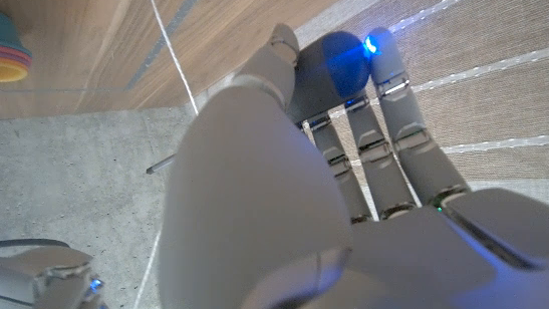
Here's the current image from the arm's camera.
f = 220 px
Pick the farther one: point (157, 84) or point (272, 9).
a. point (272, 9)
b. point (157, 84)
b. point (157, 84)
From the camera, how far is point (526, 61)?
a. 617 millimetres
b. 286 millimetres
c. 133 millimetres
b. 286 millimetres
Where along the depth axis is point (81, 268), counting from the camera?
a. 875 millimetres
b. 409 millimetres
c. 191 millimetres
c. 191 millimetres
